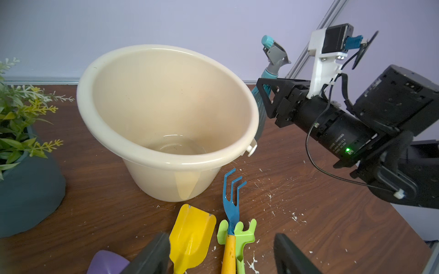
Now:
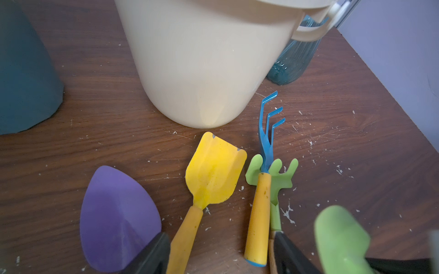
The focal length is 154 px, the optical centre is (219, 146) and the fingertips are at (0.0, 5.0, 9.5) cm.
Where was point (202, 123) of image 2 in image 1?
[180, 198]
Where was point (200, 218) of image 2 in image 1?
out of view
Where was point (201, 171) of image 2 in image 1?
[180, 239]
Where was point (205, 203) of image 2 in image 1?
[184, 269]
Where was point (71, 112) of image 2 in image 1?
[72, 202]
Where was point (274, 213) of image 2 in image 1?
[239, 268]
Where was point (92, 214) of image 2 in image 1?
out of view
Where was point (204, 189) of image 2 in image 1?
[183, 255]
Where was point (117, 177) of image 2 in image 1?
[111, 259]
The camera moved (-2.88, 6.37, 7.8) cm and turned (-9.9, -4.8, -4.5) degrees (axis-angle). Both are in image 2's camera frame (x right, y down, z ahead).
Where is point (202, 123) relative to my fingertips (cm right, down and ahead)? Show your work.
Match in image 1: (180, 198)
Lens distortion: small, but non-square pixels can throw off triangulation
Depth by eye ≈ 21.7 cm
Right of the camera = (x - centre x) * depth / focal length = (202 - 219) * 21.7 / 154 = -2.4 cm
Down from the camera = (y - centre y) * depth / focal length = (123 - 146) * 21.7 / 154 = -3.2 cm
Offset = (right, down, depth) - fingertips = (-2.4, -3.2, 21.7) - (0.0, 5.0, 9.5) = (-2.4, -8.2, 12.2) cm
Is that point where the fingertips would close? no
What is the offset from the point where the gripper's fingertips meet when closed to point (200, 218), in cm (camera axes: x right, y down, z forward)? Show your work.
Match in image 1: out of view, so can't triangulate
Depth by eye ≈ 17.7 cm
Right of the camera ≈ -2.2 cm
Down from the camera ≈ 7.7 cm
Offset = (right, down, depth) - fingertips = (-2.2, 7.7, 17.7) - (0.0, 5.0, 9.5) = (-2.2, 2.7, 8.2) cm
Is that point where the fingertips would close? no
